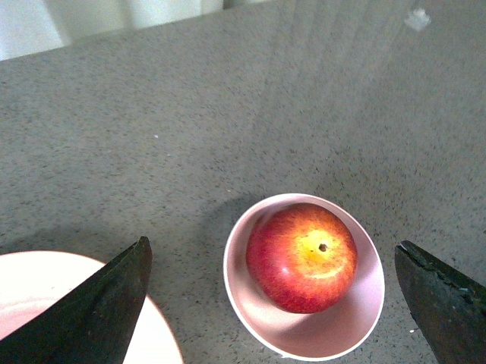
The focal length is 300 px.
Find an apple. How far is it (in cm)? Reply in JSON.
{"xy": [301, 249], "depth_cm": 19.5}
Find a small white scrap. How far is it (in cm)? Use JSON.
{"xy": [418, 20], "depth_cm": 51.3}
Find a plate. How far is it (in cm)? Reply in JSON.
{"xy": [36, 278], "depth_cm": 21.7}
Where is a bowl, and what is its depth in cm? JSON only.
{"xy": [324, 335], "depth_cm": 21.6}
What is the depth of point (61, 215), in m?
0.260
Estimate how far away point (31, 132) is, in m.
0.302
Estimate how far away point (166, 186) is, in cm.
28.9
